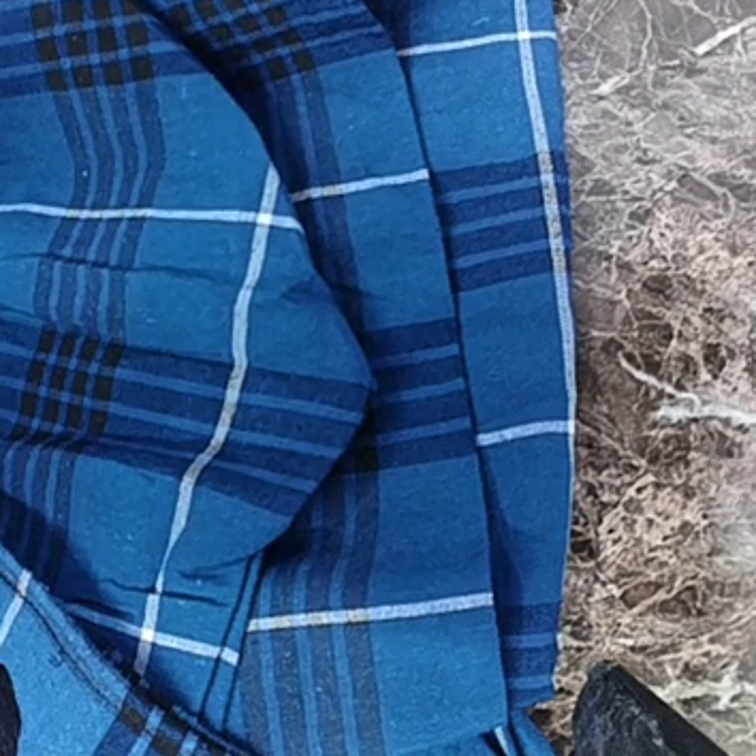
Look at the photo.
### How far is the blue cloth seen at <201, 349> from my fingertips?
around 4.7 in

